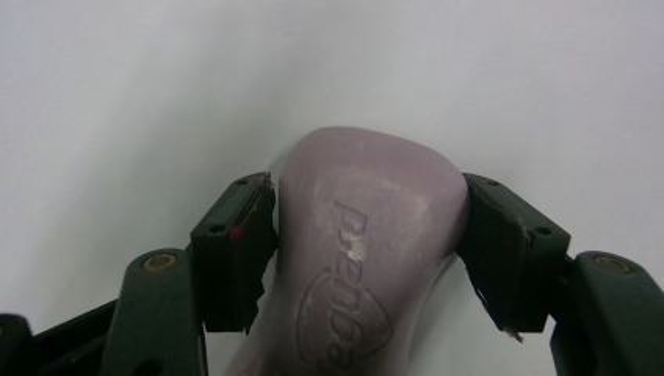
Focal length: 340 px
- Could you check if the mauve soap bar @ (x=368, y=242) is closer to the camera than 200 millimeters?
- yep
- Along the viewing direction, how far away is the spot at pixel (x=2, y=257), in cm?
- That's 12.1 centimeters.
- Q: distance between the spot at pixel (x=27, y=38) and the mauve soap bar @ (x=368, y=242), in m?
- About 0.141 meters, straight-line.
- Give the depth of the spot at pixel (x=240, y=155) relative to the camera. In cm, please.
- About 11.5 centimeters from the camera.
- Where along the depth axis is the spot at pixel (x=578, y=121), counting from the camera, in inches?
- Somewhere near 4.2 inches.
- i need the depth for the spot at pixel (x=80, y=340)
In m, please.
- It's 0.060 meters away.
